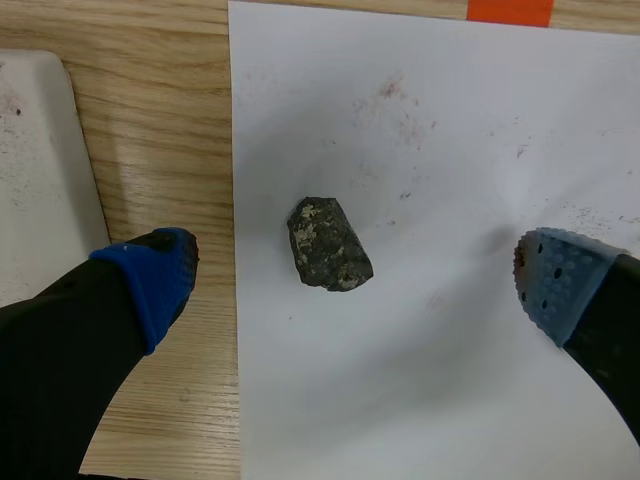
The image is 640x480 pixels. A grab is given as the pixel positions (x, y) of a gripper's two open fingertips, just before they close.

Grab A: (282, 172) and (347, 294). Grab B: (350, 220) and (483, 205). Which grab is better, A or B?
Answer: A

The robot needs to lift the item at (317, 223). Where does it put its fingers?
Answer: [[255, 227], [411, 243]]

